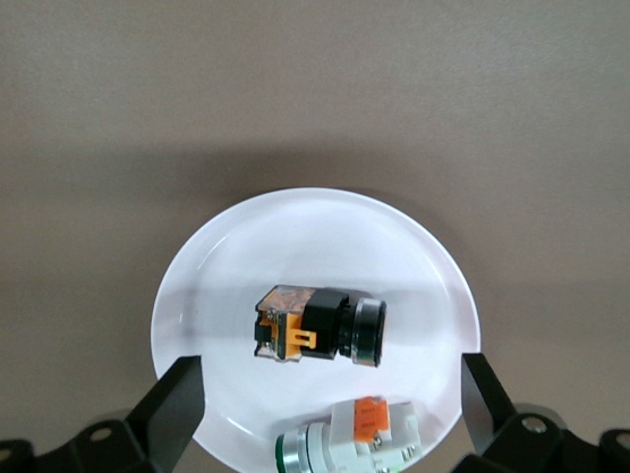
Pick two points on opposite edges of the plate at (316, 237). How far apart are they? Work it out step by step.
Actual span: about 18.2 cm
Opposite edges: (152, 346), (475, 307)
Apparent span = sqrt((475 - 152)^2 + (346 - 307)^2) = 325 px
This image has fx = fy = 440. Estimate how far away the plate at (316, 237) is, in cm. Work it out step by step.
Depth = focal length * actual span / apparent span = 440 * 18.2 / 325 = 24.6 cm
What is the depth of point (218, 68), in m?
0.236
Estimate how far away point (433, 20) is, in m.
0.229
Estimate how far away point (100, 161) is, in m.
0.247
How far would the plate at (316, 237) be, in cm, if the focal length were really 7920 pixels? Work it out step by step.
Depth = focal length * actual span / apparent span = 7920 * 18.2 / 325 = 443.5 cm
